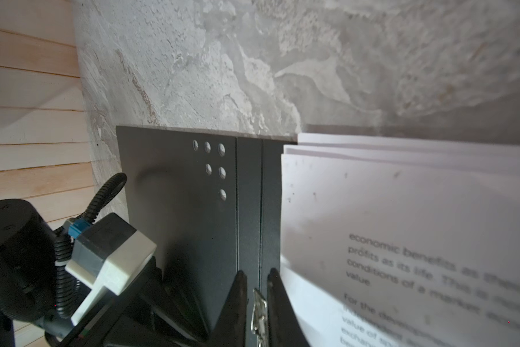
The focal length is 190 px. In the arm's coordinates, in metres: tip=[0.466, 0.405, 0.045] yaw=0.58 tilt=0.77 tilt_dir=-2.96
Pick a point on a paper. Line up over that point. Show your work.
Paper: pixel (412, 257)
Spot straight below the gripper: (278, 258)
Error right in the picture ≈ 0.057 m
Error up in the picture ≈ 0.026 m
Picture right, in the arm's axes = (cos(yaw), sin(yaw)) = (cos(0.58), sin(0.58)) = (0.836, 0.548)
Picture up, in the arm's axes = (-sin(yaw), cos(yaw)) = (-0.548, 0.836)
Move = error right × picture right + error up × picture up = 0.057 × (0.836, 0.548) + 0.026 × (-0.548, 0.836) = (0.033, 0.053) m
New position = tip + move = (0.466, 0.405) + (0.033, 0.053) = (0.499, 0.458) m
Distance to move = √(0.033² + 0.053²) = 0.062 m
Already lined up (within 0.02 m)? 0.062 ≥ 0.02, so no
